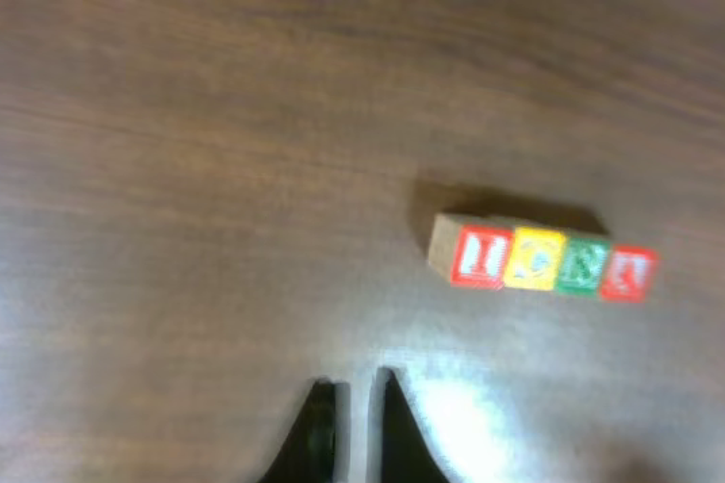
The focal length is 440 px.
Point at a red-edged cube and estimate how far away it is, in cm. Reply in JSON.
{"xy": [484, 241], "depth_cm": 21.5}
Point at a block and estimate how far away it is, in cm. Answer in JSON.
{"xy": [626, 284], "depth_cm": 24.0}
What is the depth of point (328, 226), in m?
0.228
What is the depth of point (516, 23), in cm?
22.0
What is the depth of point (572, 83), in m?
0.236
